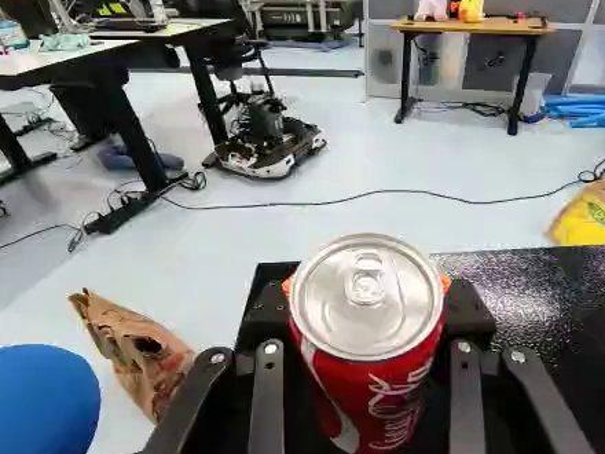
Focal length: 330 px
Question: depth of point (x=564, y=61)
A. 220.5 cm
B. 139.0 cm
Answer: A. 220.5 cm

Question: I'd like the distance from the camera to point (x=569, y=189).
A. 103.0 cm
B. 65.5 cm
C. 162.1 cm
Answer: C. 162.1 cm

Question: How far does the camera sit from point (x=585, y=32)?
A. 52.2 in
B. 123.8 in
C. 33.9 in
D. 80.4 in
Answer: D. 80.4 in

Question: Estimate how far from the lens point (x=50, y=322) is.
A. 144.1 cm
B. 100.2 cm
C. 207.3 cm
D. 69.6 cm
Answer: A. 144.1 cm

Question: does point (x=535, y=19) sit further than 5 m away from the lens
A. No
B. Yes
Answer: A. No

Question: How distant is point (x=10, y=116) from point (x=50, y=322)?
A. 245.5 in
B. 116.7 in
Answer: B. 116.7 in

